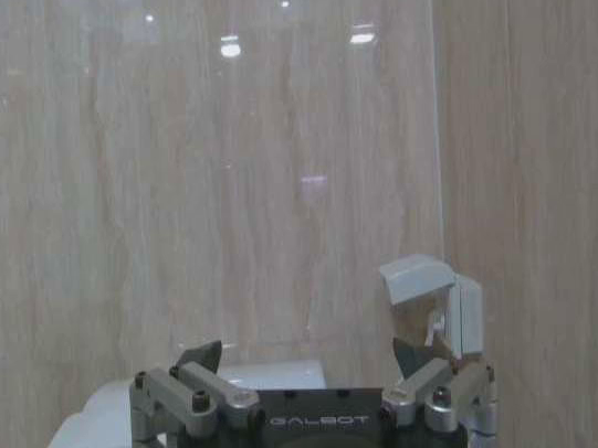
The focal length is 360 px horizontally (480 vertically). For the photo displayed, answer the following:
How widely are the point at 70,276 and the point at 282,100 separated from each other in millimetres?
515

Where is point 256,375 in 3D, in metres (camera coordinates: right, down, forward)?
(-0.073, 0.195, 0.609)

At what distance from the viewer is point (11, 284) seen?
0.734 metres

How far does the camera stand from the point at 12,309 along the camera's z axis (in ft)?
2.409

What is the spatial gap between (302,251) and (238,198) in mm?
153

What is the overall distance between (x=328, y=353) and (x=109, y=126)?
1.854 ft

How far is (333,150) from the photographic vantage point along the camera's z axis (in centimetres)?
73.2

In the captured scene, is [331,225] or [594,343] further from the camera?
[331,225]

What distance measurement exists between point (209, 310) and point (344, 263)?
0.938 feet

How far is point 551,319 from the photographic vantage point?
432 millimetres

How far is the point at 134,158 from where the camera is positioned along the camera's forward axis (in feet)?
2.393

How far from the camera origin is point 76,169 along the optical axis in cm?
73.0

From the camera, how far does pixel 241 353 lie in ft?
2.412

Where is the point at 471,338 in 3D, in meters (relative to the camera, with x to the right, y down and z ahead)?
(0.286, 0.143, 0.596)

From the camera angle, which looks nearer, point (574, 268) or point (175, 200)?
point (574, 268)

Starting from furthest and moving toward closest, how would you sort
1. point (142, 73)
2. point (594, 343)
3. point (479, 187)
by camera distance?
point (142, 73) > point (479, 187) > point (594, 343)

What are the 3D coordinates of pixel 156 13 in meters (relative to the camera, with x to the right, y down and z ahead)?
(-0.288, -0.317, 0.728)

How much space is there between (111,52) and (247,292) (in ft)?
1.498

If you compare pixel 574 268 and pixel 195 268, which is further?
pixel 195 268

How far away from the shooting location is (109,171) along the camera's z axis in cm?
73.0

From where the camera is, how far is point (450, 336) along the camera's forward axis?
61.8 cm

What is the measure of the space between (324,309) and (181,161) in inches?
14.45

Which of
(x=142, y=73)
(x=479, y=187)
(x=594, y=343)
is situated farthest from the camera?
(x=142, y=73)
